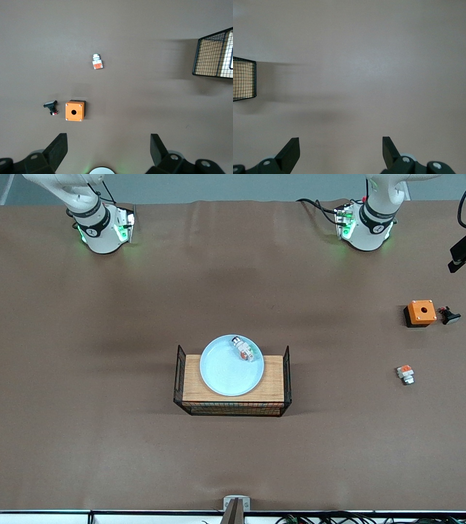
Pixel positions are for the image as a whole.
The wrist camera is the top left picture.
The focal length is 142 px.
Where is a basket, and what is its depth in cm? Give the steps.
Position in the image: (214, 54)
Endpoints: (212, 34), (212, 76)
Span in the image = 76 - 34 = 42 px
True span: about 16.0 cm
Depth = focal length * true span / span in the image = 142 * 16.0 / 42 = 54.1 cm
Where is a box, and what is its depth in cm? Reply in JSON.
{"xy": [75, 110], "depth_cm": 60.1}
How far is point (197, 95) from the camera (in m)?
0.642
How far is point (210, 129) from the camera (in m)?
0.667
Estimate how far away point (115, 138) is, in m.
0.678
